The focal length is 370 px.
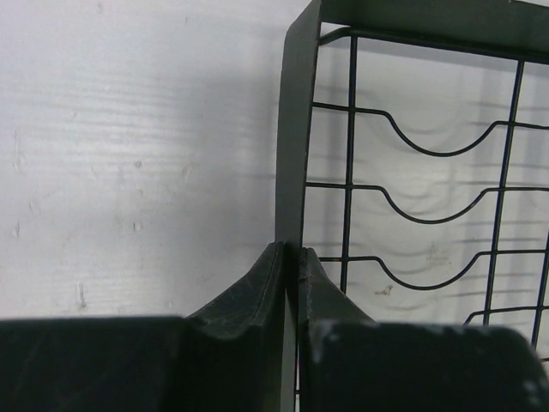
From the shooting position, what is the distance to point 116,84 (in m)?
0.17

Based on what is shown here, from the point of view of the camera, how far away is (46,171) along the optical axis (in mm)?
174

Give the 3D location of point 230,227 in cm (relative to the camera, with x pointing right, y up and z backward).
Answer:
(-2.2, -1.1, -19.1)

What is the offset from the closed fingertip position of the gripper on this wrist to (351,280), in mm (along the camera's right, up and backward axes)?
(35, -23, -58)

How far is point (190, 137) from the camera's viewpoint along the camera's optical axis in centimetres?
18.0

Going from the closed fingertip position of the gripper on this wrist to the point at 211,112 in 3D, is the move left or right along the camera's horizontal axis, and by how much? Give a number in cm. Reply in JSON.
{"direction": "left", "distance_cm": 3.8}

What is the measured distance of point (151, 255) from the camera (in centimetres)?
18.8

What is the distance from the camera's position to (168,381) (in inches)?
1.36

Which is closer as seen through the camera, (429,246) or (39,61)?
(39,61)

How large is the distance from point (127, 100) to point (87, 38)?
2.9 cm

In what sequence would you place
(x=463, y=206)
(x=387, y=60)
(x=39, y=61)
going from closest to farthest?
(x=39, y=61), (x=387, y=60), (x=463, y=206)

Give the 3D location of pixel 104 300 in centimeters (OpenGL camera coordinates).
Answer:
(-8.3, -4.6, -18.8)

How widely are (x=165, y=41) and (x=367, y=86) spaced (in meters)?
0.10

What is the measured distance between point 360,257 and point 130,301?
0.400 feet

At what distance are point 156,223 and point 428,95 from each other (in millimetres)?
156

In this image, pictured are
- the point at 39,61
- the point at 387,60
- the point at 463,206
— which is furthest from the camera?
the point at 463,206

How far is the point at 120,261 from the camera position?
186 mm

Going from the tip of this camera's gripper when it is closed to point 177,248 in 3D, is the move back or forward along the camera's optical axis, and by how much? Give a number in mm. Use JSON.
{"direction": "forward", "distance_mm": 40}

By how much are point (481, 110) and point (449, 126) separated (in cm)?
2.2

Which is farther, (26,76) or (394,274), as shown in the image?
(394,274)

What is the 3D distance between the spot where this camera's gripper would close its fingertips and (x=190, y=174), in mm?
68

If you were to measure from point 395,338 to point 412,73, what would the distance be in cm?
18.9

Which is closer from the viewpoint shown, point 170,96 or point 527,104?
point 170,96

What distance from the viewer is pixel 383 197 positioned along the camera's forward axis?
0.660 ft

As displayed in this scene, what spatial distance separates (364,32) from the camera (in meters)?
0.18

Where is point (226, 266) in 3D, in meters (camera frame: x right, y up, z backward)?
(-0.025, -0.031, -0.194)

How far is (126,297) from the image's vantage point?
18.9 cm
